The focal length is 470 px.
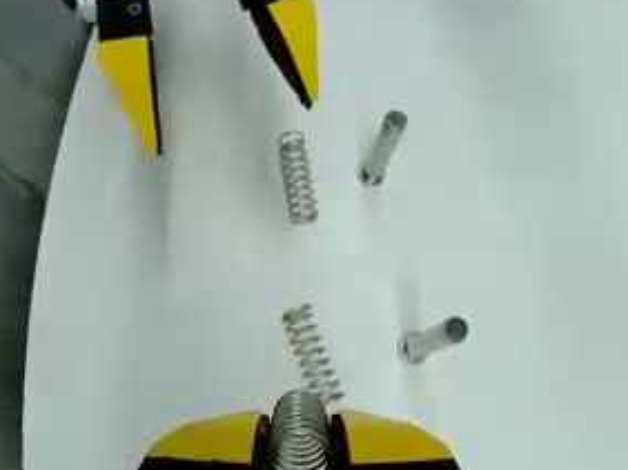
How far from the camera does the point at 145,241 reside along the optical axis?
248 millimetres

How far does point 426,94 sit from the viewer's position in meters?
0.308

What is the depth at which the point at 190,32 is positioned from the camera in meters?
0.310

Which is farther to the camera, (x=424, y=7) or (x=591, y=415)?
(x=424, y=7)

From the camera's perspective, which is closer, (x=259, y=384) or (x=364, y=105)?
(x=259, y=384)

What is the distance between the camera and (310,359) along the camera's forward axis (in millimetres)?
233

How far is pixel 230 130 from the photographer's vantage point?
280mm

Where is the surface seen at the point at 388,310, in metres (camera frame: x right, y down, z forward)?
(0.040, 0.040, 0.247)

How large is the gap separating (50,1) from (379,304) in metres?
0.300

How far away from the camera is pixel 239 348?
23.1 centimetres

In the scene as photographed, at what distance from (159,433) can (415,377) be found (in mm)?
133

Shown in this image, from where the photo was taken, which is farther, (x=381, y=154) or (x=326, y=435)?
(x=381, y=154)

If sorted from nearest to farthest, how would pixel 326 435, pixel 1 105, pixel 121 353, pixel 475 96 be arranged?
pixel 326 435 → pixel 121 353 → pixel 1 105 → pixel 475 96

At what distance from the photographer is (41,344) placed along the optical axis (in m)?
0.221

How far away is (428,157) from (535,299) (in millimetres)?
110

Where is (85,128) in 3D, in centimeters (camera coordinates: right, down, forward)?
(-14.5, -6.8, 27.2)

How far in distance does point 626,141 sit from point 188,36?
1.160 feet

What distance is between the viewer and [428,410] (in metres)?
0.228

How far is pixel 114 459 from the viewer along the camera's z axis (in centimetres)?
20.2

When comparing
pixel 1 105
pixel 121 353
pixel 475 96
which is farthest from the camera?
pixel 475 96

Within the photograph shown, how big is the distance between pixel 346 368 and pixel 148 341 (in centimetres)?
10.2

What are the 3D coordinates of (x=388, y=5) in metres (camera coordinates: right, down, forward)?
(0.062, -0.181, 0.341)

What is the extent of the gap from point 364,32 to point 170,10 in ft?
0.485
